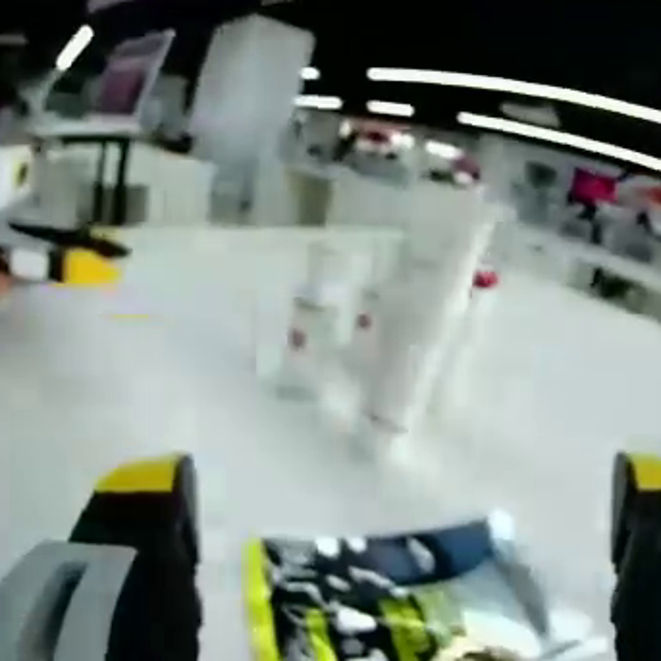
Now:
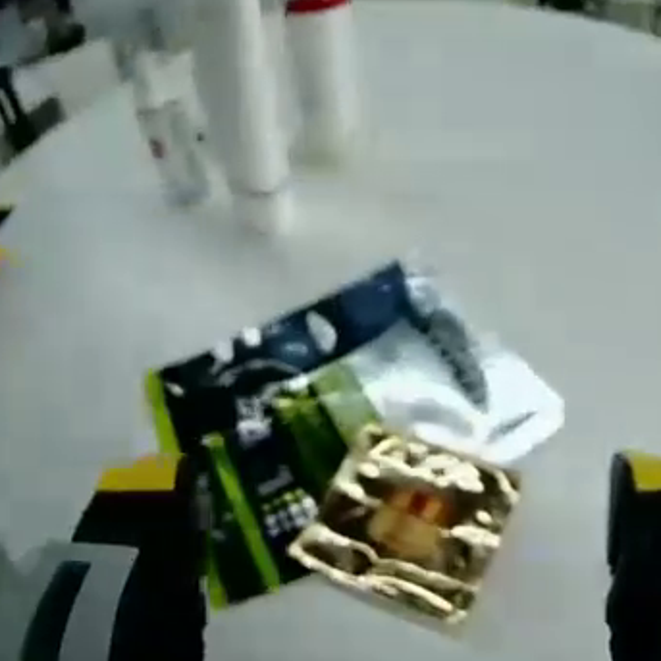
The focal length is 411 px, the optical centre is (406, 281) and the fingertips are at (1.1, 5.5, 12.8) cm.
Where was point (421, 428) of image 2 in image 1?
[495, 641]
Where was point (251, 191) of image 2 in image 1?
[380, 420]
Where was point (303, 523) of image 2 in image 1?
out of view
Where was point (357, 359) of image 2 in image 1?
[449, 586]
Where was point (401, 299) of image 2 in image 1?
[488, 547]
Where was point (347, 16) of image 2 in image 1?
[494, 298]
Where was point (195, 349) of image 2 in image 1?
[299, 533]
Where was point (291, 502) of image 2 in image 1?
out of view
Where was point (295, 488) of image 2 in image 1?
out of view
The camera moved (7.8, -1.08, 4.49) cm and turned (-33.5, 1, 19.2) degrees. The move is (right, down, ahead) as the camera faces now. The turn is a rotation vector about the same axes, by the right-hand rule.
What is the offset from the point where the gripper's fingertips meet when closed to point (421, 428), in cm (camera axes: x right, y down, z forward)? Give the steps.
In image 1: (495, 641)
Lens distortion: too large to triangulate
Depth ≈ 16.8 cm
Right of the camera ≈ 0.6 cm
Down from the camera ≈ 6.3 cm
From the fingertips = (right, down, depth) - fingertips = (0.6, 6.3, 16.8) - (1.1, 5.5, 12.8) = (-0.5, 0.8, 4.0) cm
Is that point where the fingertips would close? no
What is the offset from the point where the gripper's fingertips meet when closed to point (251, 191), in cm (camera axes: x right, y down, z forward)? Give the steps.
In image 1: (380, 420)
Lens distortion: too large to triangulate
Depth ≈ 22.6 cm
Right of the camera ≈ -9.1 cm
Down from the camera ≈ -5.3 cm
From the fingertips = (right, down, depth) - fingertips = (-9.1, -5.3, 22.6) - (1.1, 5.5, 12.8) = (-10.2, -10.8, 9.8) cm
Is that point where the fingertips would close? no
